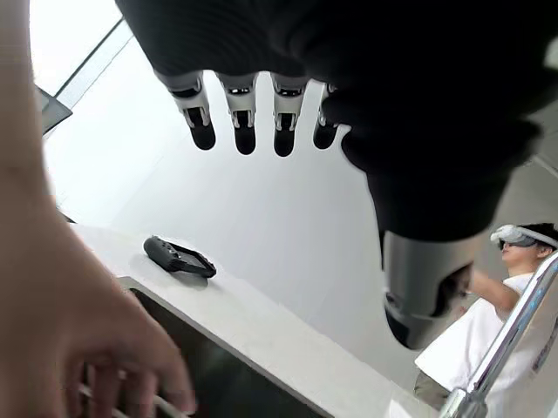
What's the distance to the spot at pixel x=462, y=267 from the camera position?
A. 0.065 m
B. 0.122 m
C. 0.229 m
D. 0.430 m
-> A
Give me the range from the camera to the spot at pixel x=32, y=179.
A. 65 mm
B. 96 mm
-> B
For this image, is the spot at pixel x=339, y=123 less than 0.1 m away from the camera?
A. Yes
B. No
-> A
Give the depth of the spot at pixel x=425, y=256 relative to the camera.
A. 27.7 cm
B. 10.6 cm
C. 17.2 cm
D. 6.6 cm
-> D
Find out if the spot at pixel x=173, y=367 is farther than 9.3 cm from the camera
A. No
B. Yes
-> B
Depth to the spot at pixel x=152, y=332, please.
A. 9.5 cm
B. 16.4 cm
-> B
